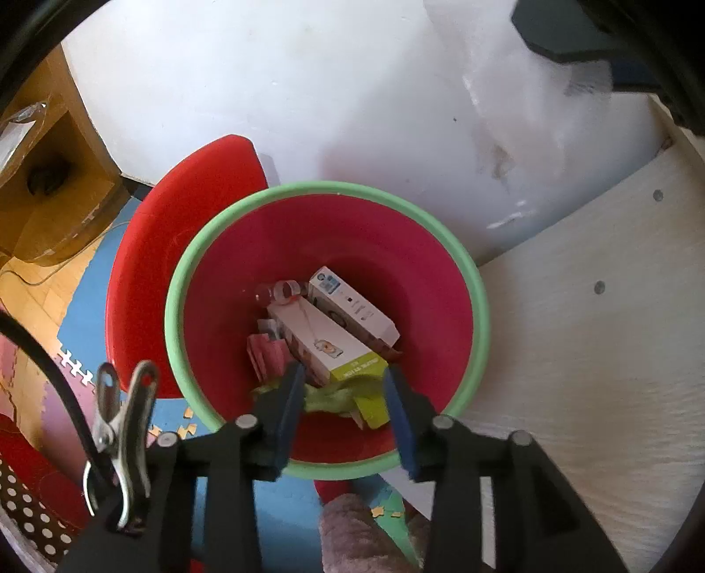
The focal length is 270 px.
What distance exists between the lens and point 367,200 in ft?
0.785

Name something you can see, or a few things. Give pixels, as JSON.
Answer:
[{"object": "steel spring clip", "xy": [126, 437]}]

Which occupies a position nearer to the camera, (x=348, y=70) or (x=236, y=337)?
(x=348, y=70)

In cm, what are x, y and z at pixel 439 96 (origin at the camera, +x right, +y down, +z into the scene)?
(9.0, -19.2, 18.8)

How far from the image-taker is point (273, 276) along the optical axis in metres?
0.322

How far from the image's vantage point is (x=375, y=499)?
0.612 m

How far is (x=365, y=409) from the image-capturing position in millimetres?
220

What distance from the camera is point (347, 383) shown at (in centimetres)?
23.3

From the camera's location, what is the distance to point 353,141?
280 millimetres

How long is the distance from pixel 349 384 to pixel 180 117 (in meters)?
0.453

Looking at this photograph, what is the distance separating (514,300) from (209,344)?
0.320 meters

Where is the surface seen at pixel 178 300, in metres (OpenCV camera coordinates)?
(-0.118, 0.000, 0.168)

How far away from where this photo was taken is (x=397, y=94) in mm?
202

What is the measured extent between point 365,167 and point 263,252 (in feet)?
0.554

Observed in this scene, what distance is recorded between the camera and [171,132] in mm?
332

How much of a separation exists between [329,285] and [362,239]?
0.077 m

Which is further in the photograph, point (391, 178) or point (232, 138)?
point (391, 178)

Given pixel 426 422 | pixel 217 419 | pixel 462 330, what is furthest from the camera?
pixel 462 330
